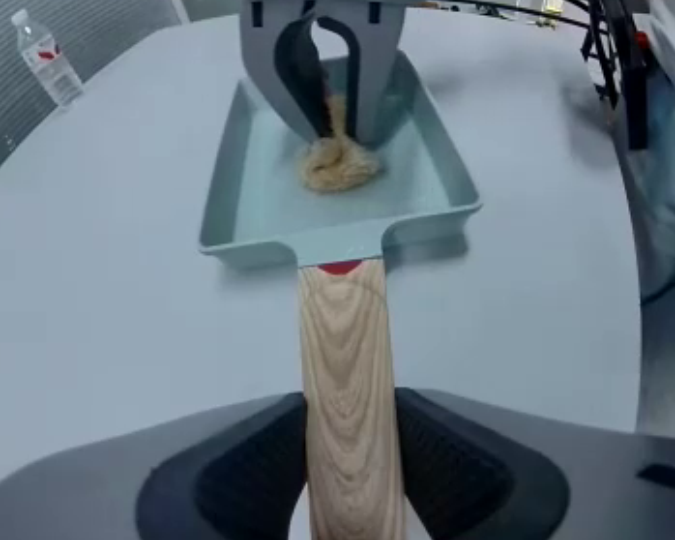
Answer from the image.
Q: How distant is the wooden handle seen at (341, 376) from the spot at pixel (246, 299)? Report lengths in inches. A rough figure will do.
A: 4 inches
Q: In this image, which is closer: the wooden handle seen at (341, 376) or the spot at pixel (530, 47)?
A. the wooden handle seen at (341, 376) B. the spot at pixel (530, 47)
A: A
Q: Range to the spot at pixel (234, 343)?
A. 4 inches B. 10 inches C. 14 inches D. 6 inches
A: D
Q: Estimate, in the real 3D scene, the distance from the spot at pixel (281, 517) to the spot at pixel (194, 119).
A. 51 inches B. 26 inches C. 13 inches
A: C
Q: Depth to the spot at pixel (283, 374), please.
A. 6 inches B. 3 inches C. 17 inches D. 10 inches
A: A
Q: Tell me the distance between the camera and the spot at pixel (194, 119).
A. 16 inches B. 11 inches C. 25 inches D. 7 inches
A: B
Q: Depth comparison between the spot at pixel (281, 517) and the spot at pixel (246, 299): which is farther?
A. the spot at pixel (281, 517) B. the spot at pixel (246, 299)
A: B
